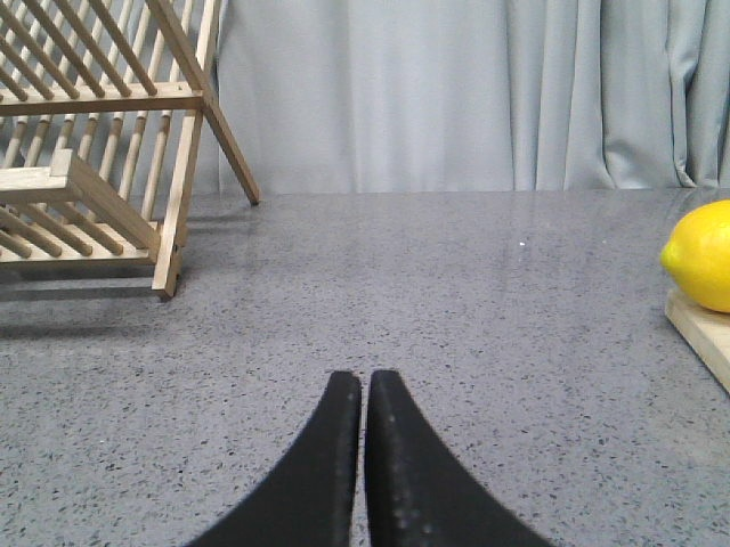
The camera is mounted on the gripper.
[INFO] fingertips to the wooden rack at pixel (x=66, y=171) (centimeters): 26.2
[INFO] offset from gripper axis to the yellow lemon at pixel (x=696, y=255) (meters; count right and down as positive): 0.177, 0.036
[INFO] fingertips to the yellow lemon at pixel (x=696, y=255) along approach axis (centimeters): 17.9
